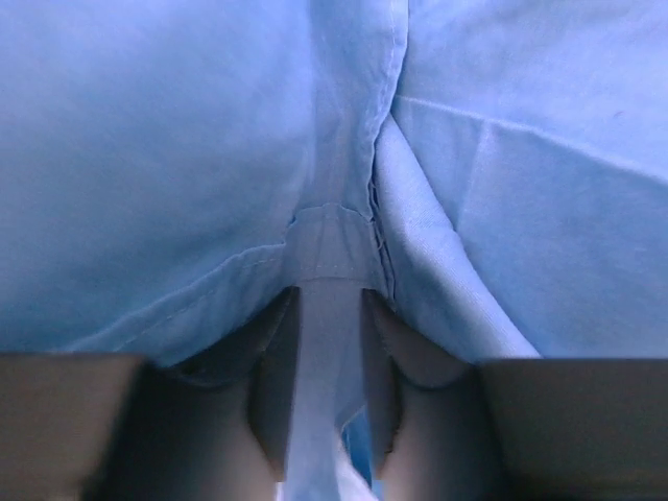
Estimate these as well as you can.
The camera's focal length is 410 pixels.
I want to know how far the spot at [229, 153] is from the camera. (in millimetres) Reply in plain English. The depth is 113 millimeters.
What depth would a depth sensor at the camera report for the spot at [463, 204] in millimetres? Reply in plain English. Roughly 114 millimeters.
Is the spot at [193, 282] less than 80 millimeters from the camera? No.
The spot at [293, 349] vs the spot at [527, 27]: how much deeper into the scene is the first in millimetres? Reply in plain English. Close to 29 millimeters.
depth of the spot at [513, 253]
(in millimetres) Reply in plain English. It's 104 millimeters away.
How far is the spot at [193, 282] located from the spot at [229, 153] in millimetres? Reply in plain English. Best guess: 41 millimeters.
